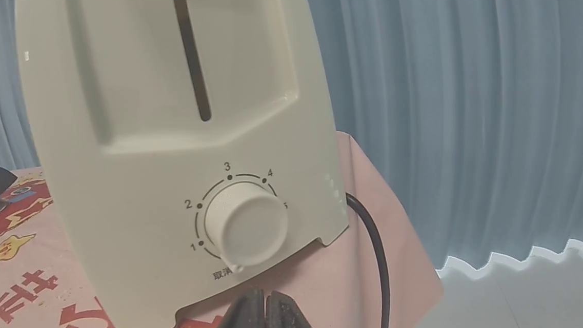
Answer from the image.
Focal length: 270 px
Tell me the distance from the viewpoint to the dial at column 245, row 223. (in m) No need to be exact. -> 0.09 m
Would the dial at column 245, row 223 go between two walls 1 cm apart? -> no
